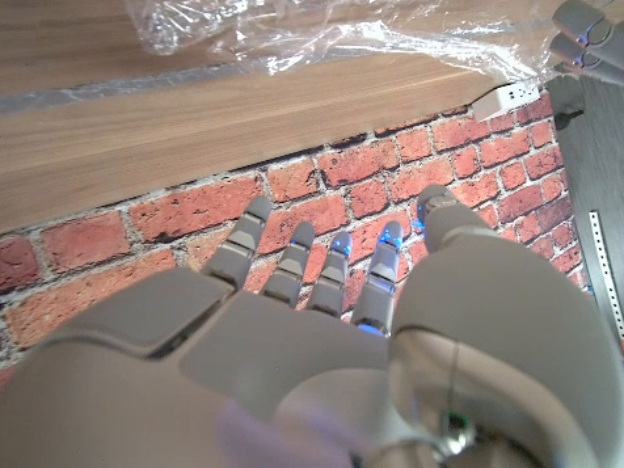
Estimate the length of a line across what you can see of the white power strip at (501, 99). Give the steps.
Actual size ≈ 15.4 cm
Edge pixels: (473, 111), (536, 86)
Apparent size = √((536 − 473)² + (111 − 86)²) = 68 px
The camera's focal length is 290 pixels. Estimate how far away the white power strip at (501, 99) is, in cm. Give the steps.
Distance = focal length × actual size / apparent size = 290 × 15.4 / 68 = 65.7 cm
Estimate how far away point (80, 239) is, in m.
0.39
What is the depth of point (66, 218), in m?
0.38
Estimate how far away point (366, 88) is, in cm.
35.9
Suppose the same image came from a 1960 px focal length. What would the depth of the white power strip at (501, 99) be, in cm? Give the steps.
Distance = focal length × actual size / apparent size = 1960 × 15.4 / 68 = 443.9 cm
